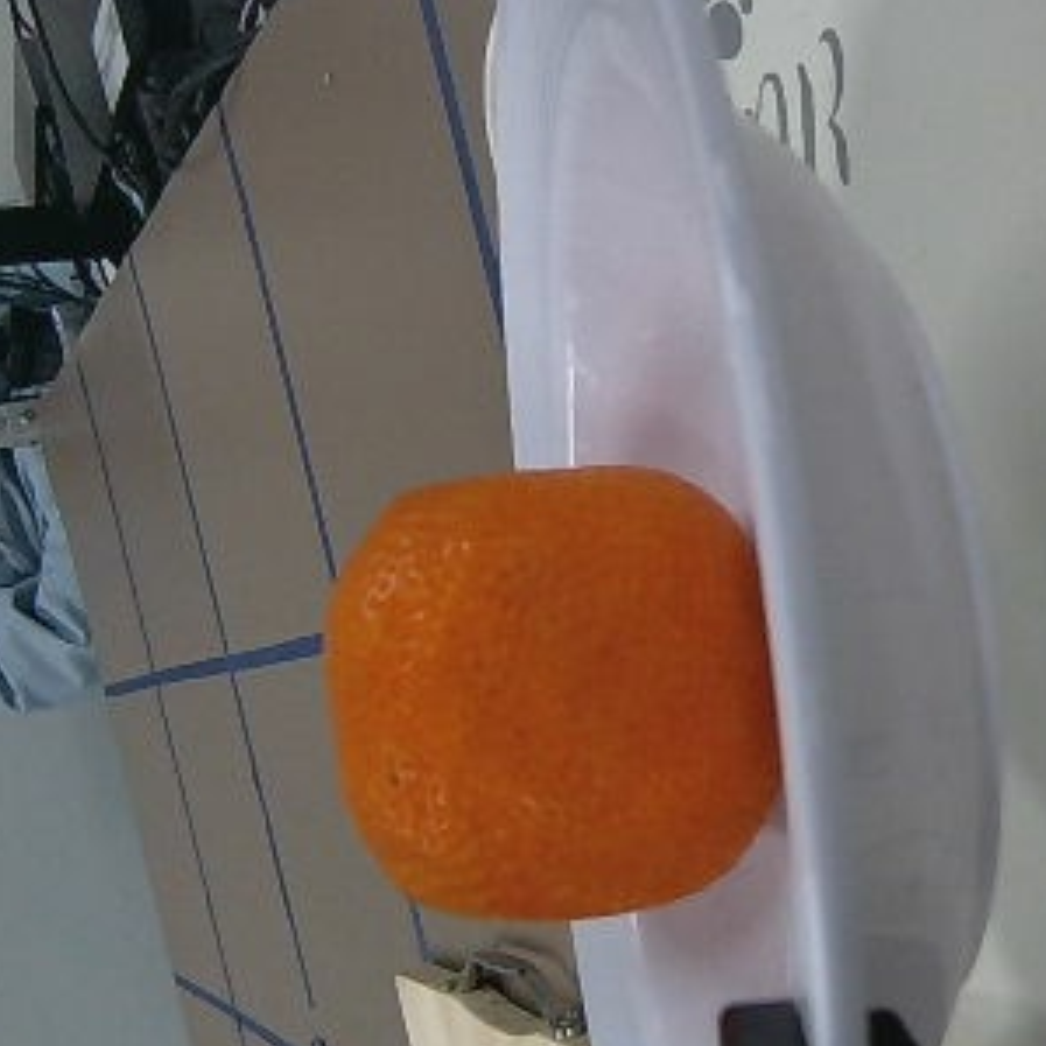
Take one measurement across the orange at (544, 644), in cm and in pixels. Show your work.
Real span ≈ 4.6 cm
Opposite edges: (524, 469), (576, 918)
Apparent span = √((576 − 524)² + (918 − 469)²) = 452 px
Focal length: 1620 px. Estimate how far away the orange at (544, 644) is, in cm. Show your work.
Distance from the camera = focal length × real span / apparent span = 1620 × 4.6 / 452 = 16.5 cm
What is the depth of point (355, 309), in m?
0.594
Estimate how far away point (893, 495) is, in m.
0.153
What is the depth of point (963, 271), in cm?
29.6
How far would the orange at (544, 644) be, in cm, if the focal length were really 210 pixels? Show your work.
Distance from the camera = focal length × real span / apparent span = 210 × 4.6 / 452 = 2.1 cm
